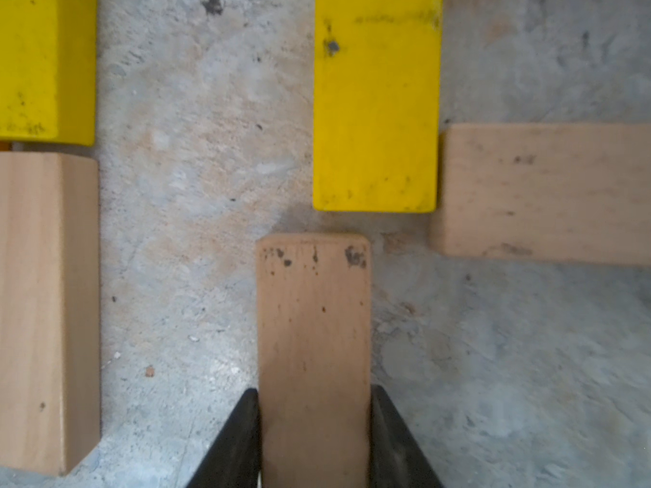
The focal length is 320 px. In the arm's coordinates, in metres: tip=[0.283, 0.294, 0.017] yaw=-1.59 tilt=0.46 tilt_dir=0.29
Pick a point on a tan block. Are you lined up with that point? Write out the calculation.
Tan block: pixel (311, 311)
Spot straight below the gripper: (311, 401)
Offset right in the image ≈ 0.001 m
Offset up in the image ≈ 0.029 m
Image right, in the arm's axes = (cos(yaw), sin(yaw)) = (cos(-1.59), sin(-1.59)) = (-0.019, -1.000)
Image up, in the arm's axes = (-sin(yaw), cos(yaw)) = (1.000, -0.019)
Move = offset right * image right + offset up * image up = 0.001 * (-0.019, -1.000) + 0.029 * (1.000, -0.019) = (0.029, -0.002) m
Target = tip + move = (0.283, 0.294) + (0.029, -0.002) = (0.312, 0.292) m
Distance to move = sqrt(0.029^2 + (-0.002)^2) = 0.029 m
Lined up (within 0.02 m)? 0.029 >= 0.02, so no
